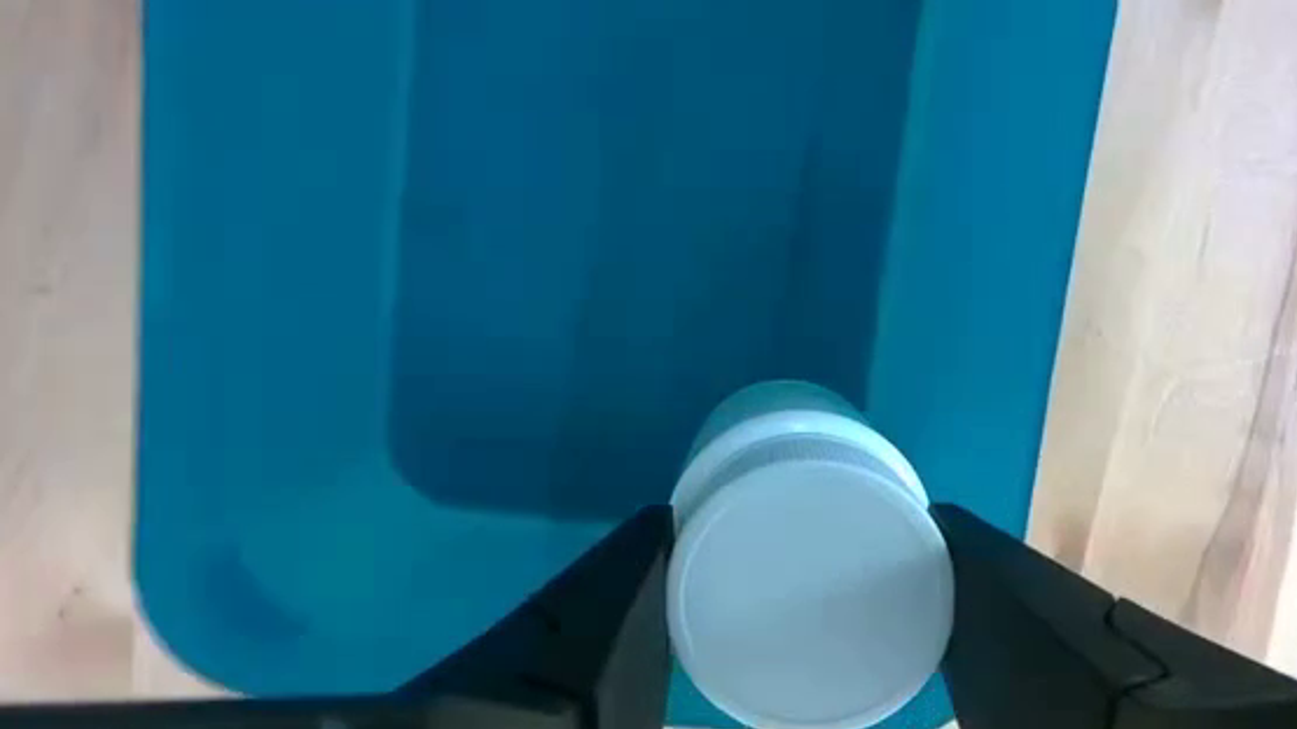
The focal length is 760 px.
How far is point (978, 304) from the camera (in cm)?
17.5
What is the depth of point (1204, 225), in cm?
17.6
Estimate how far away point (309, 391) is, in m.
0.165
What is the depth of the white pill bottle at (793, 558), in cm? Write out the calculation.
True size ≈ 3.3 cm
Endpoints: (671, 558), (947, 558)
Apparent size = 947 - 671 = 276 px
Distance = focal length · true size / apparent size = 760 · 3.3 / 276 = 9.1 cm
